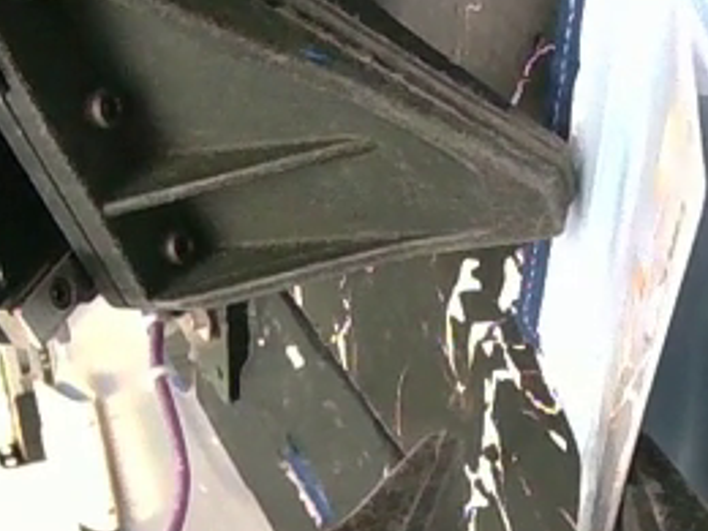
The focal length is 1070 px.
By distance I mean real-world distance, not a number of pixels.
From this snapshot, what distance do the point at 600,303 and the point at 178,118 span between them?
8.0 cm

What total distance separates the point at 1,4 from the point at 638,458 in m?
0.12

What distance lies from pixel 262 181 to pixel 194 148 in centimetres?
1.3

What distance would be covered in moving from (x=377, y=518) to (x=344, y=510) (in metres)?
0.28

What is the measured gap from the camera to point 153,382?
0.58 meters

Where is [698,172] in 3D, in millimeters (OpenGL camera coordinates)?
(40, 11, -119)

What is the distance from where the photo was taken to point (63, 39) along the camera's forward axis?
0.18 metres

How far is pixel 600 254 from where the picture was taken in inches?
6.68

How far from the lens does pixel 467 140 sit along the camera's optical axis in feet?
0.59

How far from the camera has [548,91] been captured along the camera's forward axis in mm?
206

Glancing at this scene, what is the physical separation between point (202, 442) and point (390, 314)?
0.857 feet

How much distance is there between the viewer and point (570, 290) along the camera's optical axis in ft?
0.62

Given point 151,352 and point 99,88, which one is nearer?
point 99,88

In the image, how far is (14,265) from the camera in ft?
0.65

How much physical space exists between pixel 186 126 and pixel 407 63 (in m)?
0.04

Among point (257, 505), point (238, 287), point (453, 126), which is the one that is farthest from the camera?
point (257, 505)

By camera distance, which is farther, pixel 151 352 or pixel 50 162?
pixel 151 352

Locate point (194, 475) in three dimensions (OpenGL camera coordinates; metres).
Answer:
(-0.080, -0.109, -0.571)

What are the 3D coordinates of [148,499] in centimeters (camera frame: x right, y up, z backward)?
(-13.1, -15.4, -72.5)

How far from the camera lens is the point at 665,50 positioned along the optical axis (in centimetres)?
14.2

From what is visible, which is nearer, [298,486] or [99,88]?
[99,88]

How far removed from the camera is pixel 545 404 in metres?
0.23

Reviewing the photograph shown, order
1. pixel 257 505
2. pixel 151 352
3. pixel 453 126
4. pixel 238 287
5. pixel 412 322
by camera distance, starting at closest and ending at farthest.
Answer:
pixel 453 126 → pixel 238 287 → pixel 412 322 → pixel 257 505 → pixel 151 352
